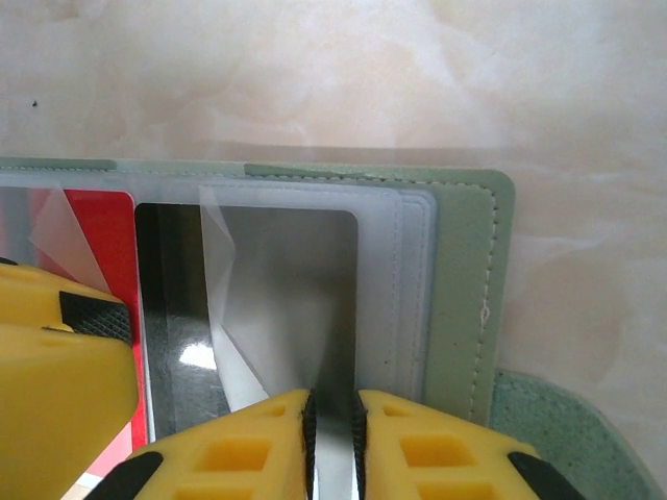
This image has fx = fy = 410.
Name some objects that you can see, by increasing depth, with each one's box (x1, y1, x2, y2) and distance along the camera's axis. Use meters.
1. green card holder: [0, 158, 665, 500]; 0.078 m
2. green speckled mat: [490, 371, 667, 500]; 0.081 m
3. red card: [29, 190, 147, 476]; 0.105 m

